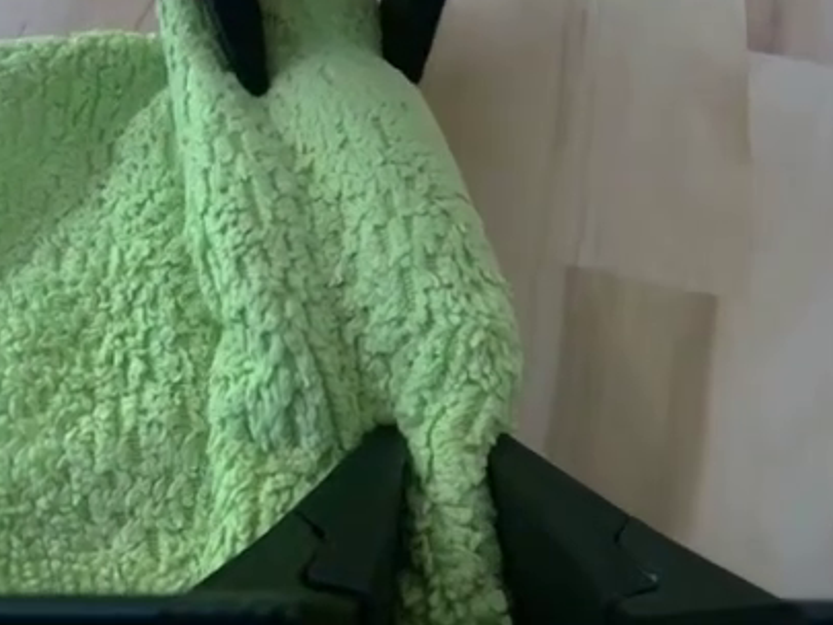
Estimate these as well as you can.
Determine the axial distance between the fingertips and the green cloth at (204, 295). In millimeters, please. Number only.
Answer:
26
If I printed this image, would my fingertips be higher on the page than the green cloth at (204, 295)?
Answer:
no
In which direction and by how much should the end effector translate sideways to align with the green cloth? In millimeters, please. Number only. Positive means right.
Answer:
-46
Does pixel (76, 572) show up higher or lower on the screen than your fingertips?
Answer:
lower
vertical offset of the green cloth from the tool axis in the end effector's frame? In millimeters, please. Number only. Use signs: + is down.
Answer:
-22
